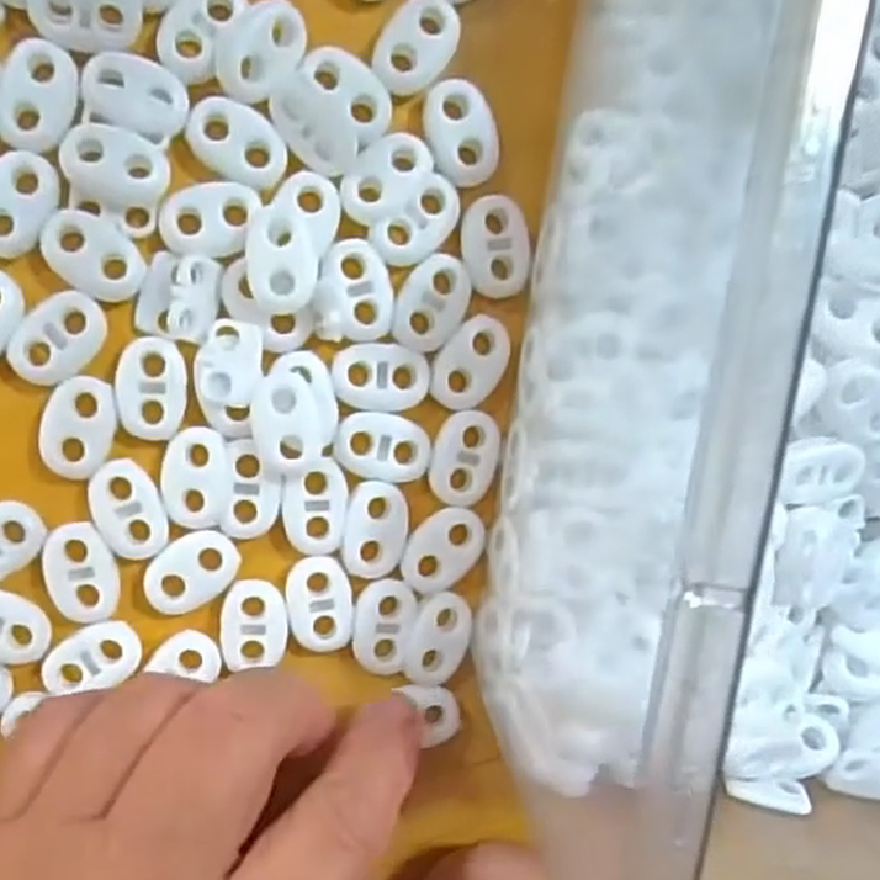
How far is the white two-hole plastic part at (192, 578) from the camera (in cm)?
21.1
